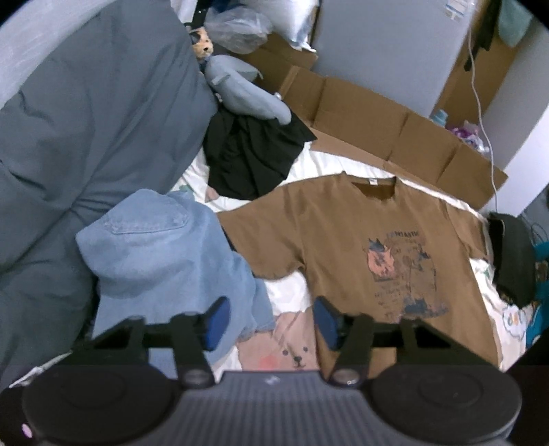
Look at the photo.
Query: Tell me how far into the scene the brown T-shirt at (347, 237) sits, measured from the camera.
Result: 56.9cm
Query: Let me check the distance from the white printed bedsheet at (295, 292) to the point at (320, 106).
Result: 63.7cm
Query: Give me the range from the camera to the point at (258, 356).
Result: 40.8cm
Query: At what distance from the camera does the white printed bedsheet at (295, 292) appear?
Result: 48.6cm
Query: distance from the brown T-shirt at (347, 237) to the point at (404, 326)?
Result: 50.8cm
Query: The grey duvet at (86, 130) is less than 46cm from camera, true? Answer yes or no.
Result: yes
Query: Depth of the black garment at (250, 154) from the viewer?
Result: 58.3cm
